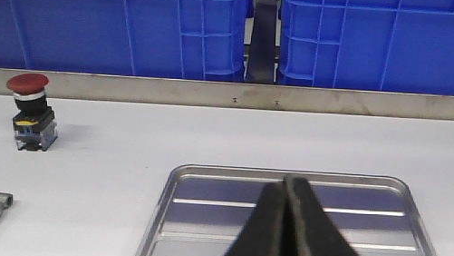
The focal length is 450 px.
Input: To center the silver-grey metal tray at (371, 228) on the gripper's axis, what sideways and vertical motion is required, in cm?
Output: Right: 7.9 centimetres, down: 18.2 centimetres
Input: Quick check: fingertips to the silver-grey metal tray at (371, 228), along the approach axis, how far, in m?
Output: 0.234 metres
